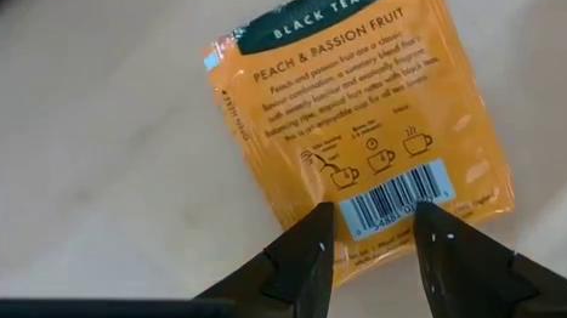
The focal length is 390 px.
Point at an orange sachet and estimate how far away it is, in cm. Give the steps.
Position in the image: (358, 113)
Opposite edges: (251, 170), (472, 73)
Span in pixels = √((472 − 251)² + (170 − 73)²) = 241 px
True span ≈ 5.2 cm
Depth = focal length × true span / span in pixels = 390 × 5.2 / 241 = 8.4 cm
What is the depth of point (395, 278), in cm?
9.0
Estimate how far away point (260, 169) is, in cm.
8.4
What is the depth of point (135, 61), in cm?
8.5
